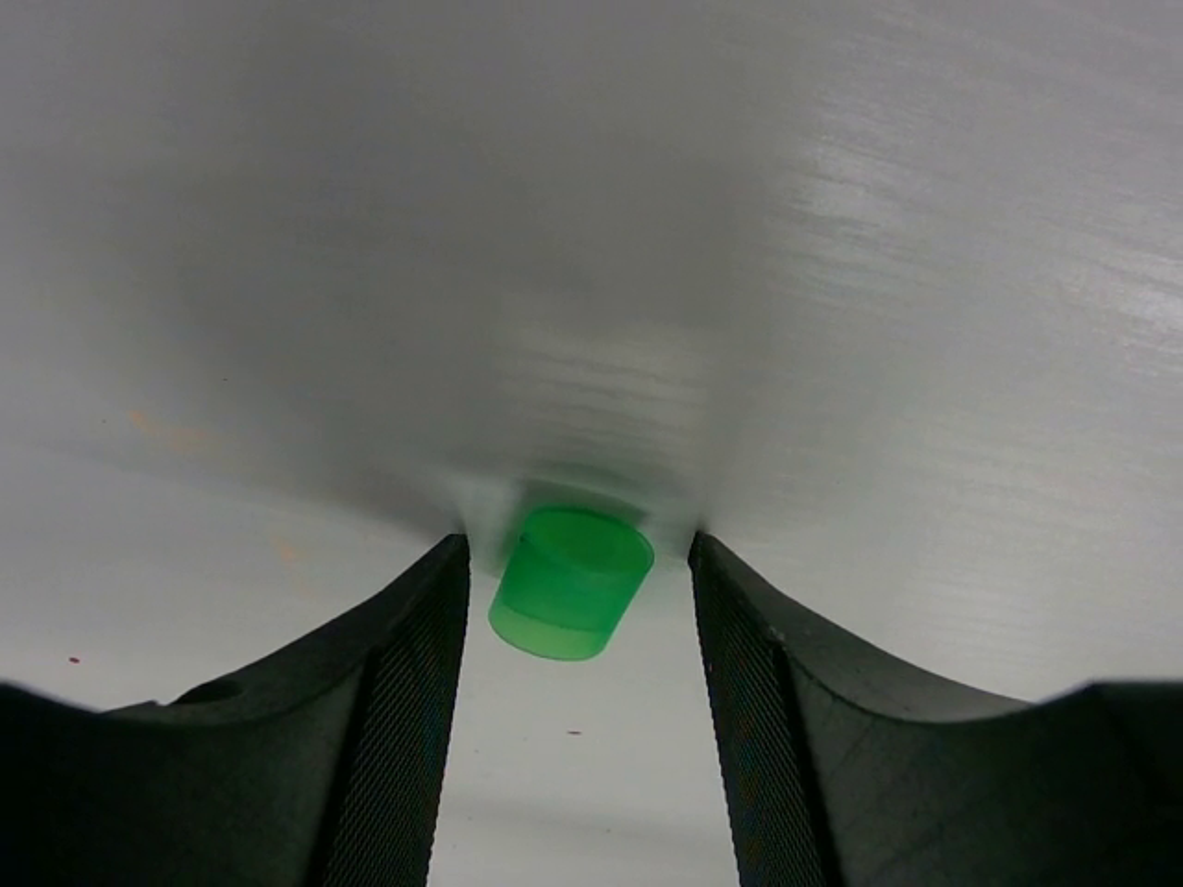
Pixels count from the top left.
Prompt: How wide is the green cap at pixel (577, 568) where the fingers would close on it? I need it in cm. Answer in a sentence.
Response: Side to side, the width of the green cap at pixel (577, 568) is about 2.4 centimetres.

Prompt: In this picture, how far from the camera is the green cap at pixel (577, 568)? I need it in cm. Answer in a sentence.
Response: The estimated depth of the green cap at pixel (577, 568) from the camera is 13.3 centimetres.

